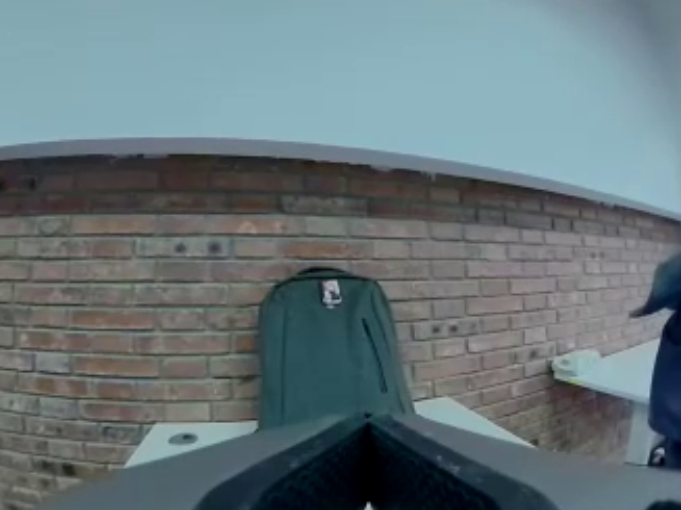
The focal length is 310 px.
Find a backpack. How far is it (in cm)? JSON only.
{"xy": [328, 325], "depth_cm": 64.7}
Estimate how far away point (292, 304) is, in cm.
68.0
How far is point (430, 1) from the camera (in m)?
0.814
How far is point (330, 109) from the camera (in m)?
0.697
